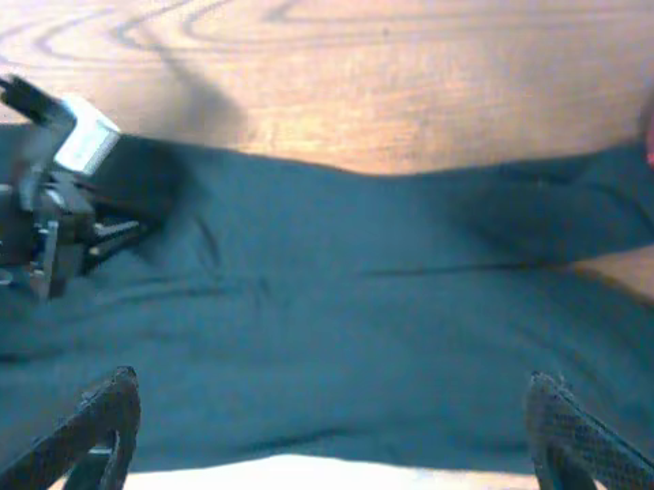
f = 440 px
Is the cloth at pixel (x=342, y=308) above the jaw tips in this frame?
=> Yes.
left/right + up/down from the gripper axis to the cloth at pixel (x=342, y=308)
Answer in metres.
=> It's 0.008 metres to the right and 0.120 metres down in the gripper's frame.
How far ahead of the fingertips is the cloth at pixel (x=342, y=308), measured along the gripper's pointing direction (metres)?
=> Around 0.224 metres to go.
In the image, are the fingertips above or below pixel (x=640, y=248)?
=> The fingertips appear below pixel (x=640, y=248) in the image.
